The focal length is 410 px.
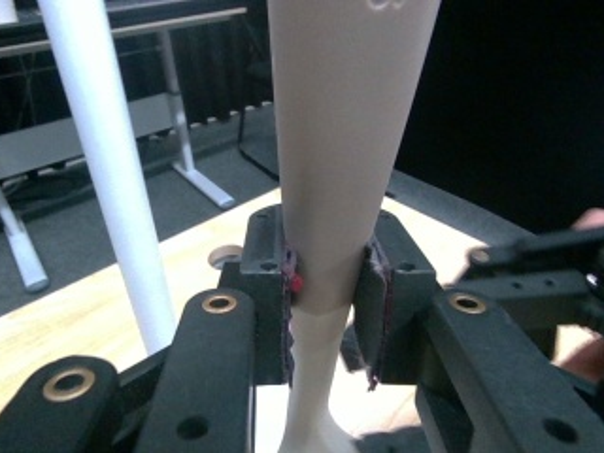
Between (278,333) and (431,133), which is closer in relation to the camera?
(278,333)

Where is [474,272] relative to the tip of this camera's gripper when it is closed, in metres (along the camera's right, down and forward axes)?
(0.067, 0.012, 0.059)

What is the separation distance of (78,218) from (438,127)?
1524mm

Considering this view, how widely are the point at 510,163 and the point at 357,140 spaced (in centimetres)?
154.0

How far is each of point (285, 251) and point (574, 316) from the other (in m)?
0.125

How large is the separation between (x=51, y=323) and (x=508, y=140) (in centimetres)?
141.8

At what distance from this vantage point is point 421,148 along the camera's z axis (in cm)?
168.0

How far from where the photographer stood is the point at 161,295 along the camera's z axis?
0.191 m

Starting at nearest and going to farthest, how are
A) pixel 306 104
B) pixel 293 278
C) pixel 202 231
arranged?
pixel 306 104 < pixel 293 278 < pixel 202 231

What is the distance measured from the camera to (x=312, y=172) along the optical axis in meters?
0.070

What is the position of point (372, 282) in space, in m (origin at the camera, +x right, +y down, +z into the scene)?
(0.014, 0.011, 0.085)

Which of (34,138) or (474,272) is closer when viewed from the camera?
(474,272)

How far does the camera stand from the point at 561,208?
1355mm

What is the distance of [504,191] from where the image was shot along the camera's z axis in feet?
4.848

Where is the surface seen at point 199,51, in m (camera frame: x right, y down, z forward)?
(-0.570, -0.964, 2.230)

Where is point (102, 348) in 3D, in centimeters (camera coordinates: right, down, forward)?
(-19.8, 12.1, 39.6)

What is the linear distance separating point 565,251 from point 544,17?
1325 mm

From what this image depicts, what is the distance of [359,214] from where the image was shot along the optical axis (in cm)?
7.8

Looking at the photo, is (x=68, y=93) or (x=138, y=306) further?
(x=138, y=306)

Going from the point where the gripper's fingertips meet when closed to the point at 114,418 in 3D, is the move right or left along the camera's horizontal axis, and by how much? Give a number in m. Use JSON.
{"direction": "left", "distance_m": 0.030}

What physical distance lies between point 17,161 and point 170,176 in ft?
2.109

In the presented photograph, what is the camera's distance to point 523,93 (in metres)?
1.308

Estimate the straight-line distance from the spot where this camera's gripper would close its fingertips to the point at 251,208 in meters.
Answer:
0.492

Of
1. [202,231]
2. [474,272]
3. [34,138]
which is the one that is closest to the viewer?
[474,272]

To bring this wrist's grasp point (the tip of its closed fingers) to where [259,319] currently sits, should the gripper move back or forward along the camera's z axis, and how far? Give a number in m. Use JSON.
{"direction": "back", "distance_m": 0.035}

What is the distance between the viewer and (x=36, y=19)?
0.899 m

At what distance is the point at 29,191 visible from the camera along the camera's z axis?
1.815 metres
